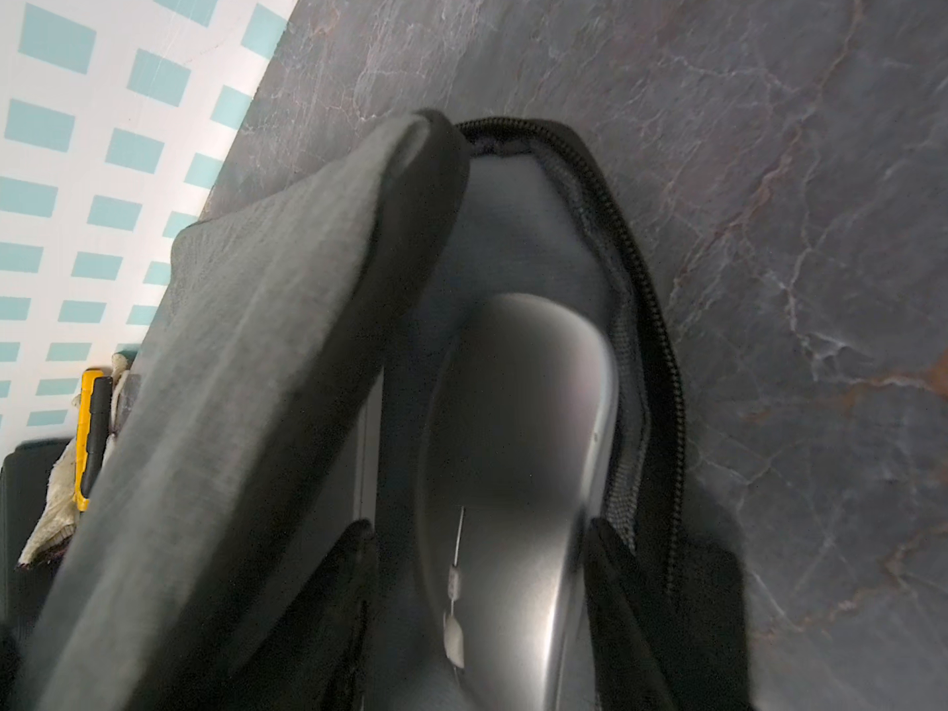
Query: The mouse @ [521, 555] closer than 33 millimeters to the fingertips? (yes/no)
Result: Yes.
